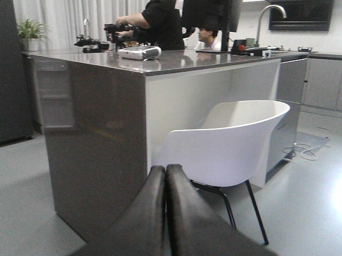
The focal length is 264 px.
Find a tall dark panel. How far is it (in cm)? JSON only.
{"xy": [10, 70], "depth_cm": 237.3}
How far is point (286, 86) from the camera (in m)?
1.886
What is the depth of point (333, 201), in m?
1.758
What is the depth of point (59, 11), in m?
3.246
